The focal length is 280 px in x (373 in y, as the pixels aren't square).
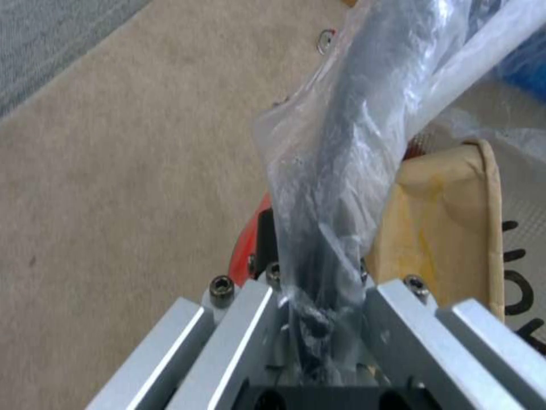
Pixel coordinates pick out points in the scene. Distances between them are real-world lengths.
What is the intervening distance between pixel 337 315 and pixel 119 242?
399 millimetres

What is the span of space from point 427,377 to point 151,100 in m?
0.572

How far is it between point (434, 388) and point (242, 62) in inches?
27.04

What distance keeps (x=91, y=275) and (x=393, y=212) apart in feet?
1.272

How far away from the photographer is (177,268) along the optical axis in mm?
416

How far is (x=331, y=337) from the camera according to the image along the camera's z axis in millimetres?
91

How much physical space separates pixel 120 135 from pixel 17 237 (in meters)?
0.185

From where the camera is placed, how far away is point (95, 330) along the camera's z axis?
13.75 inches

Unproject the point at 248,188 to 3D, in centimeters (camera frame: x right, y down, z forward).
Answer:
(-4.6, -2.2, 52.1)

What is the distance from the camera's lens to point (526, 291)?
159mm

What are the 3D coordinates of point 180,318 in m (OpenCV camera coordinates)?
(-0.026, 0.024, 0.078)

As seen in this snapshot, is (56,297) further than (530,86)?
Yes

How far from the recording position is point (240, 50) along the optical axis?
696 mm

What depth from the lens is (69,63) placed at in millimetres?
514

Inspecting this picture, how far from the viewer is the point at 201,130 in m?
0.544

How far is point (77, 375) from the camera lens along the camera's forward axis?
0.324 meters

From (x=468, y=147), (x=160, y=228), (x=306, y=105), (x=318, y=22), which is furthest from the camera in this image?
(x=318, y=22)

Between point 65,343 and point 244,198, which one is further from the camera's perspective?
point 244,198

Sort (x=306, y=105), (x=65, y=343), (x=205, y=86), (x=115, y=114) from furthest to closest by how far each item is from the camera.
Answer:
(x=205, y=86) > (x=115, y=114) > (x=65, y=343) > (x=306, y=105)

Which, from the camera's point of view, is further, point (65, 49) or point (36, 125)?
point (65, 49)

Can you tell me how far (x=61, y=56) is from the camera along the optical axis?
1.691ft

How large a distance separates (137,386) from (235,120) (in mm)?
552

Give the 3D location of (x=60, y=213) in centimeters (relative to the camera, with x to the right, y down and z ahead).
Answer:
(-30.5, 1.0, 39.5)
